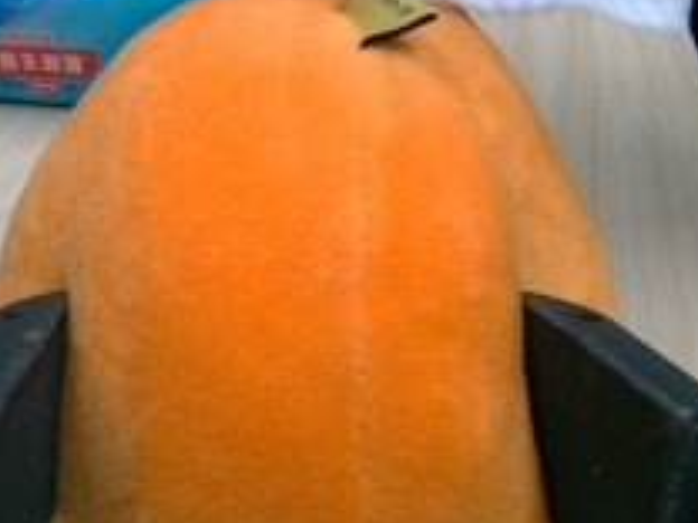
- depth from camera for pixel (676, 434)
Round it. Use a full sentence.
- The depth of pixel (676, 434) is 7 cm.
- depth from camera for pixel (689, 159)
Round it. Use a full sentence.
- The depth of pixel (689, 159) is 30 cm.
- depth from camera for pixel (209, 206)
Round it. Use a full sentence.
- The depth of pixel (209, 206) is 8 cm.
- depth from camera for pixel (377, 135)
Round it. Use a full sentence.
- The depth of pixel (377, 135) is 9 cm.
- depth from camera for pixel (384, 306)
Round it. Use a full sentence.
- The depth of pixel (384, 306) is 8 cm.
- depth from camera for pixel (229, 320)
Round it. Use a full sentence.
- The depth of pixel (229, 320) is 8 cm.
